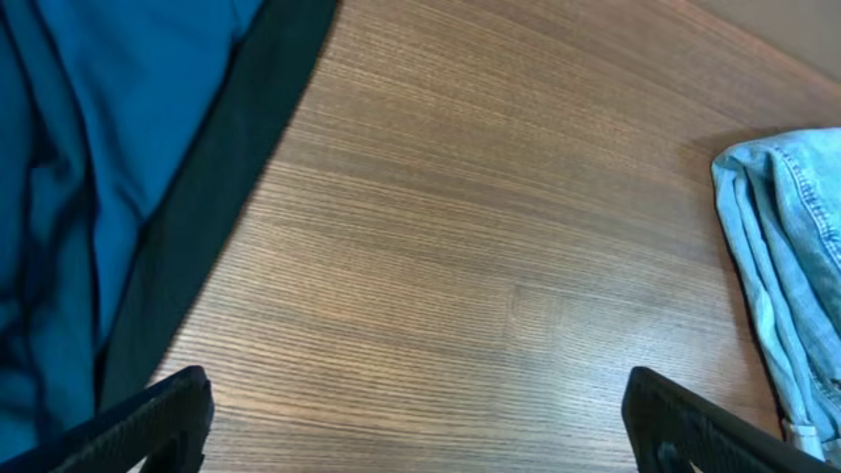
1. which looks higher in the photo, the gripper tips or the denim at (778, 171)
The denim at (778, 171).
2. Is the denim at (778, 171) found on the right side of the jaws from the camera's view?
Yes
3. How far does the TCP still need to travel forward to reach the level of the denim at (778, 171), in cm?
22.9 cm forward.
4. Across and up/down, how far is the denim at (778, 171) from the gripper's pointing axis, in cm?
26.2 cm right; 2.0 cm down.
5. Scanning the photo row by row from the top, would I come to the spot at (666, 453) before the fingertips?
No.
